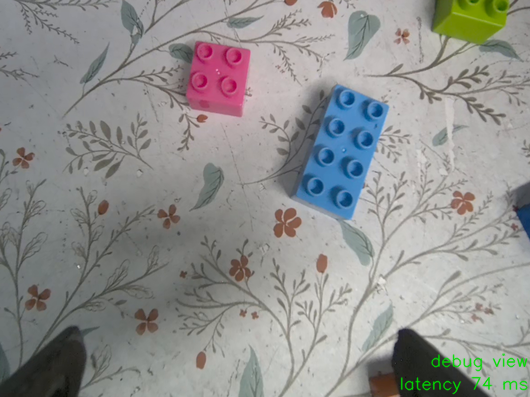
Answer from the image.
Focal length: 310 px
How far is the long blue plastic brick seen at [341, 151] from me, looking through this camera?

Its depth is about 16.4 centimeters.

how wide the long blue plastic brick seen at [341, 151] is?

Approximately 3.1 centimeters.

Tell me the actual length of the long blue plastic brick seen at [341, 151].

around 6.4 centimeters

